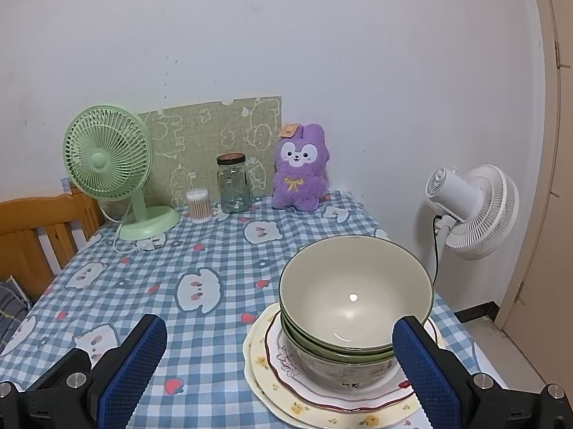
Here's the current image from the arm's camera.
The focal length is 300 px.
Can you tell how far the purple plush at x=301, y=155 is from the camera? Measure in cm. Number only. 68.9
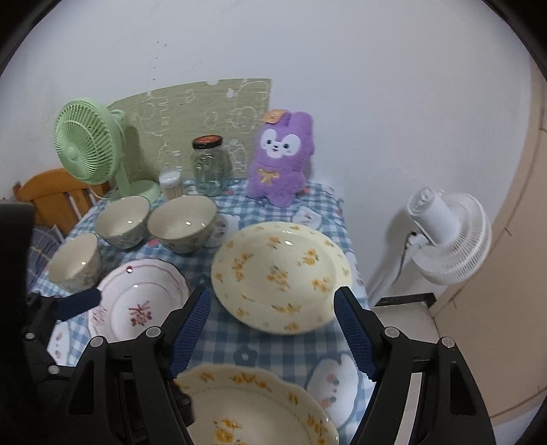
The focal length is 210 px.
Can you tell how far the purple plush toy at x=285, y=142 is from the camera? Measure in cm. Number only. 41.5
